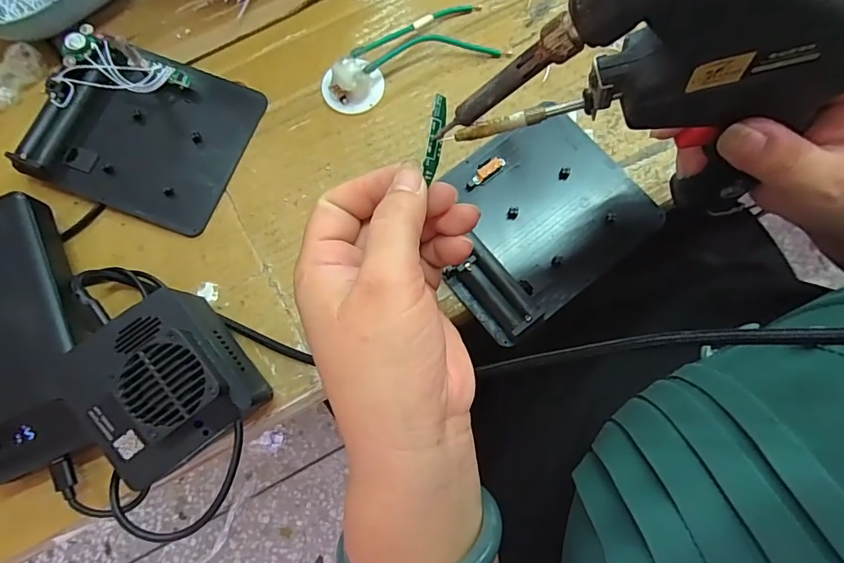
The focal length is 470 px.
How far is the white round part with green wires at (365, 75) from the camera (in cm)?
32.2
